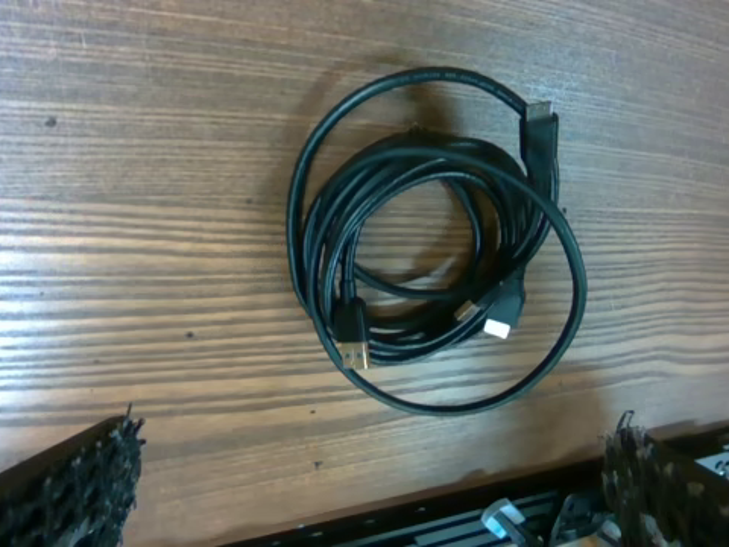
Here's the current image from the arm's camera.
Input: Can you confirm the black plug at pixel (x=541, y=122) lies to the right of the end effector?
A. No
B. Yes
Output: B
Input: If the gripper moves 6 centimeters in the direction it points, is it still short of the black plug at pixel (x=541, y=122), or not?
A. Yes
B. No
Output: A
